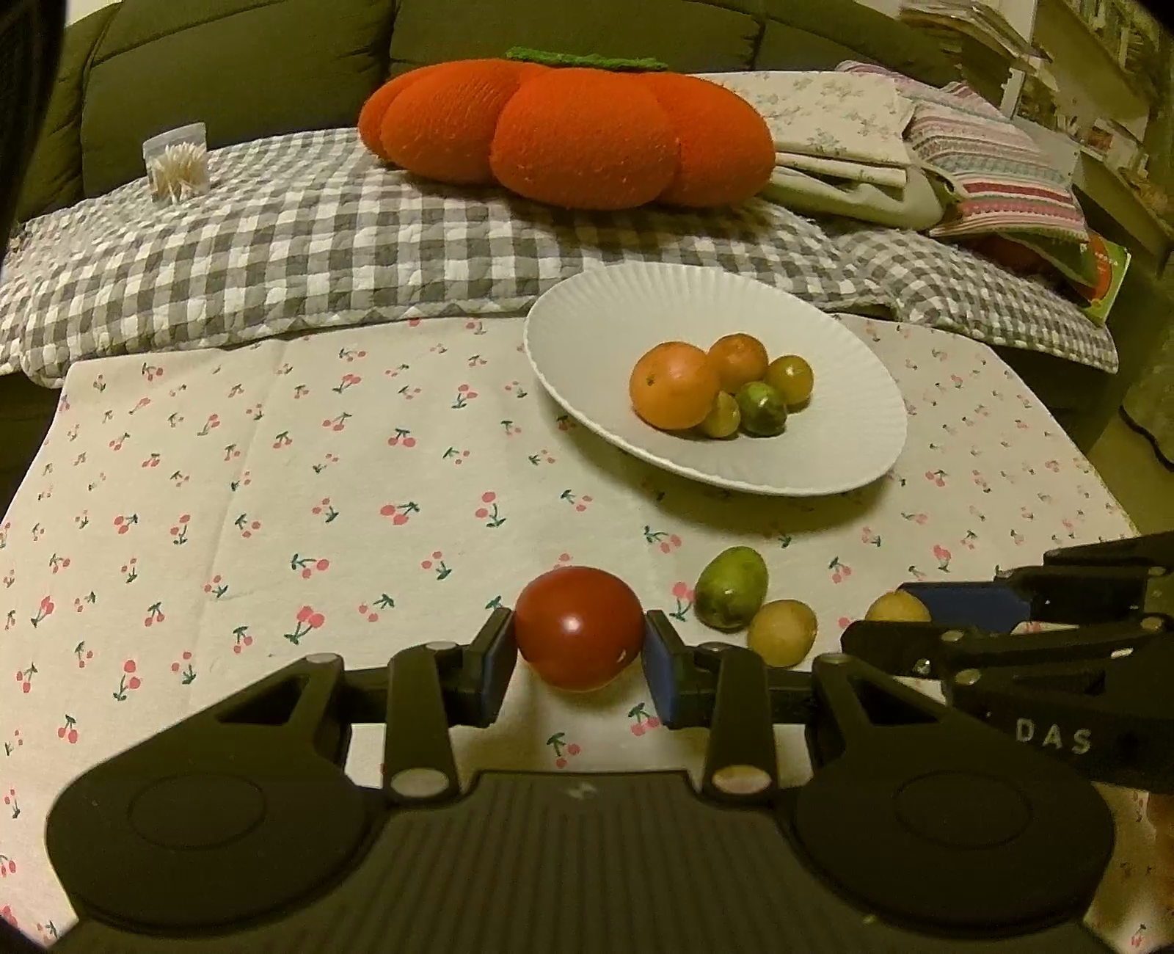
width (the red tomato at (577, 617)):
0.03 metres
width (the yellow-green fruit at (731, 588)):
0.03 metres
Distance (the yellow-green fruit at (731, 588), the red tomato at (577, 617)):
0.09 metres
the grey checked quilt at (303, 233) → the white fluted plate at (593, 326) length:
0.21 metres
